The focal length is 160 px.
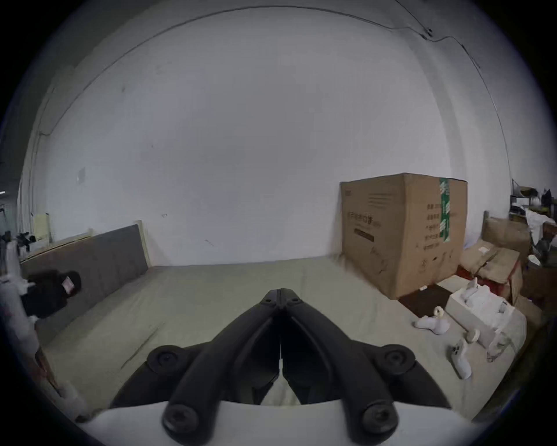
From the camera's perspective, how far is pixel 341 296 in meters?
0.619

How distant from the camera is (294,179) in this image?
1031mm

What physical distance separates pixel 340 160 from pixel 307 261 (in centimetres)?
71.3

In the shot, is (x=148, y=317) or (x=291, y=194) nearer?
(x=148, y=317)

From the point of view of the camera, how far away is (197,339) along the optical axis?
416 mm

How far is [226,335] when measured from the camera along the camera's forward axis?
6.1cm

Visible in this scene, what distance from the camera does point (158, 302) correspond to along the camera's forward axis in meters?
0.596

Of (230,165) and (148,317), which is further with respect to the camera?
(230,165)

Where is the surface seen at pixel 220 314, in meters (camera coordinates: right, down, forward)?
(-0.228, 0.357, 0.554)

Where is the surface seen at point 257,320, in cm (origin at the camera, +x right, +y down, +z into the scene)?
(-1.1, 4.9, 7.4)

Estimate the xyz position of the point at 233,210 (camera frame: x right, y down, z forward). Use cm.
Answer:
(-29.1, -8.3, 104.9)

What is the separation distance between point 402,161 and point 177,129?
173.4 cm

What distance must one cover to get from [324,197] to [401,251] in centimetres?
64.3

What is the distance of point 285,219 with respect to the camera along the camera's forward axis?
1071mm

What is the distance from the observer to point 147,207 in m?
1.018

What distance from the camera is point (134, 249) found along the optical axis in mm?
905

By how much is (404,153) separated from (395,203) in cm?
88.7

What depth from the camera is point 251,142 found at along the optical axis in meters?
0.982

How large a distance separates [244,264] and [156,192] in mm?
856

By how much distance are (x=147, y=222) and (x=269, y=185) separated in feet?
3.307
